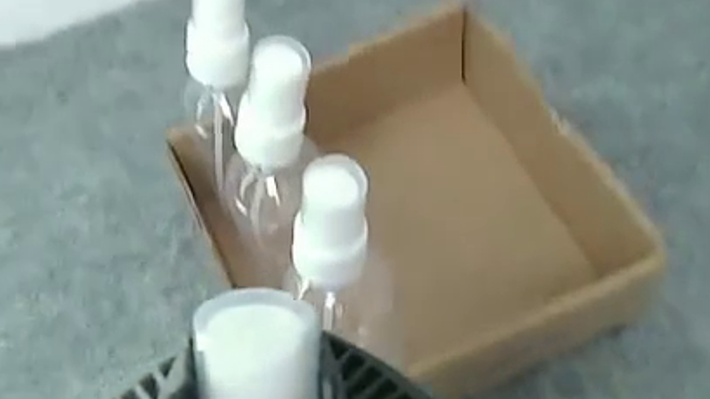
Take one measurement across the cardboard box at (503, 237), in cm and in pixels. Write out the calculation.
Actual span: about 17.4 cm
Edges: (411, 25), (555, 354)
Span in pixels = sqrt((555 - 411)^2 + (354 - 25)^2) = 359 px
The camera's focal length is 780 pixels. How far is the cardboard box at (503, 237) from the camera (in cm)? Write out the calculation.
Depth = focal length * actual span / span in pixels = 780 * 17.4 / 359 = 37.8 cm
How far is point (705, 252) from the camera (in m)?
0.368
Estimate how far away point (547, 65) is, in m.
0.444
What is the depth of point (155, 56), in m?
0.493
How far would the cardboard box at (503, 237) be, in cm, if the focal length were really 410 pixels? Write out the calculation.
Depth = focal length * actual span / span in pixels = 410 * 17.4 / 359 = 19.9 cm
